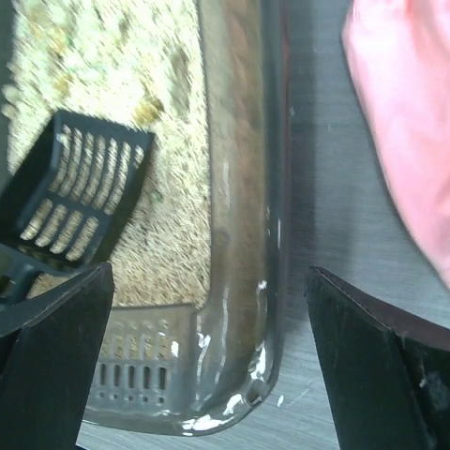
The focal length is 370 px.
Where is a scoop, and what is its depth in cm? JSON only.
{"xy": [72, 191], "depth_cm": 28.1}
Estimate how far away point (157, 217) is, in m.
0.272
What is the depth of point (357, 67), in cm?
21.5
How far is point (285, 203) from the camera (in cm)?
18.3
